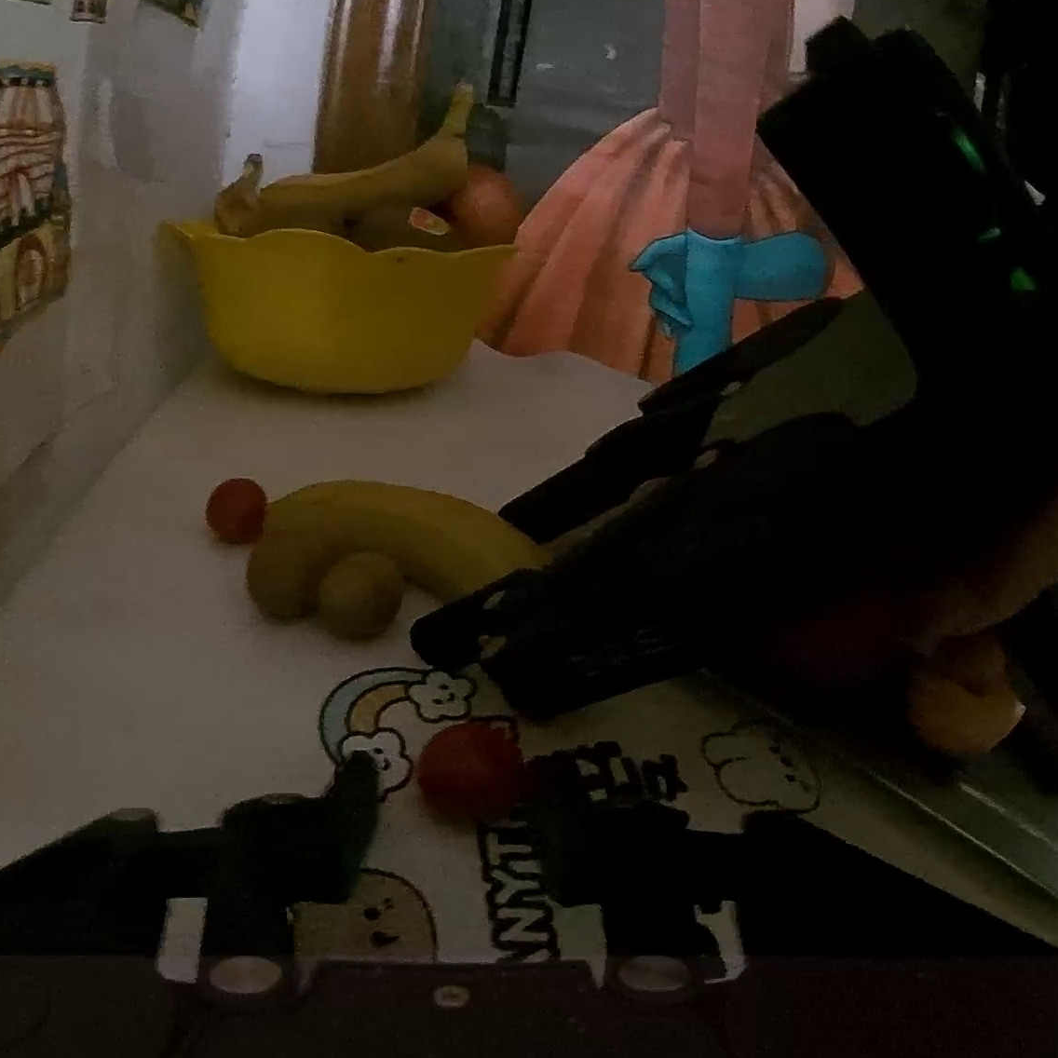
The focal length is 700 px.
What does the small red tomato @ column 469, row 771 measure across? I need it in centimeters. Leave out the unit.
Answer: 2.6
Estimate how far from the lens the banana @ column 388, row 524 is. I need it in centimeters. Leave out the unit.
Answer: 23.8
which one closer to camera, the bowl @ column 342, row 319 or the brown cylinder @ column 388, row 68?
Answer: bowl
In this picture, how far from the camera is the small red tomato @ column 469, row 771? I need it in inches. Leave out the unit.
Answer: 6.3
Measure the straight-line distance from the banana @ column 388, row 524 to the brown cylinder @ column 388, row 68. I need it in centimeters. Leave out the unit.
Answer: 40.2
